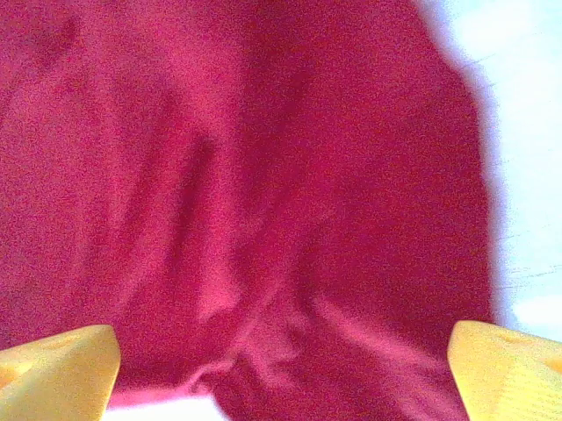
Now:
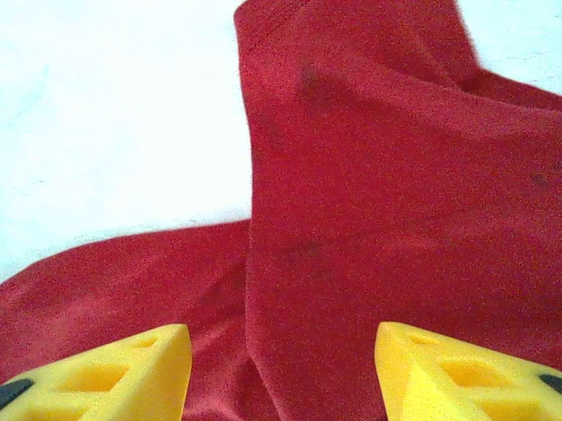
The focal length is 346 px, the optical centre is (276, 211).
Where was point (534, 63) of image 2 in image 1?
out of view
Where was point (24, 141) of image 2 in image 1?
out of view
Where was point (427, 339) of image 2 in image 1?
on the gripper
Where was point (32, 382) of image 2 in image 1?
on the gripper
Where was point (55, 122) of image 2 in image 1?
out of view
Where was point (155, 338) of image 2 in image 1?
on the gripper
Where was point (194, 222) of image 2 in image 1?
out of view
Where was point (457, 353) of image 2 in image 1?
on the gripper
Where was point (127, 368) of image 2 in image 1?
on the gripper
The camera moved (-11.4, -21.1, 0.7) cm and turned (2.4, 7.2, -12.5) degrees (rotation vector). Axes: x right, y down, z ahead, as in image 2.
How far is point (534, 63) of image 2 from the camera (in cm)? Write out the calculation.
Same point in image 1: out of view, so can't triangulate
Depth by eye ≈ 15.6 cm
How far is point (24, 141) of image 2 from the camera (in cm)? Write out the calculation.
Same point in image 1: out of view, so can't triangulate
Depth by eye ≈ 24.7 cm
